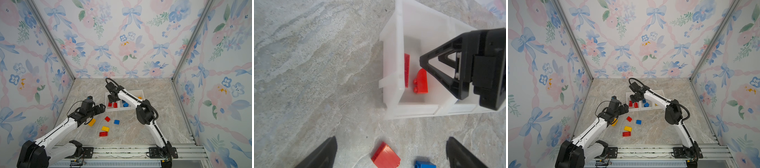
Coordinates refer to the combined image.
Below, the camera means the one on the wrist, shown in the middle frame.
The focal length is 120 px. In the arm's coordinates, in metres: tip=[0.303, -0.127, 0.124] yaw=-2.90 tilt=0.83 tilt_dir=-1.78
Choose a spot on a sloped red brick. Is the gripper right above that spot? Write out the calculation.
Sloped red brick: pixel (385, 160)
Where the gripper would land: (360, 126)
Offset right in the image ≈ 0.040 m
Offset up in the image ≈ -0.049 m
Image right, in the arm's axes = (cos(yaw), sin(yaw)) = (cos(-2.90), sin(-2.90)) = (-0.971, -0.239)
Image up, in the arm's axes = (-sin(yaw), cos(yaw)) = (0.239, -0.971)
Move = offset right × image right + offset up × image up = 0.040 × (-0.971, -0.239) + (-0.049) × (0.239, -0.971) = (-0.051, 0.038) m
New position = tip + move = (0.303, -0.127) + (-0.051, 0.038) = (0.252, -0.089) m
Length of the move = √((-0.051)² + 0.038²) = 0.064 m
Lined up (within 0.02 m)? 0.064 ≥ 0.02, so no
